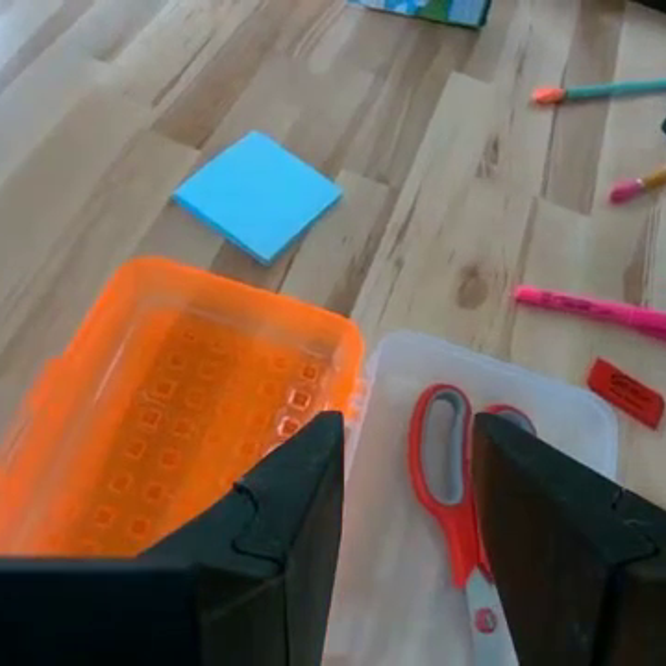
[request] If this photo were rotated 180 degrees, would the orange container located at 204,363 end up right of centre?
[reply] yes
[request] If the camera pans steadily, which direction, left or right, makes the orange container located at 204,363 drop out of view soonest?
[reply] right
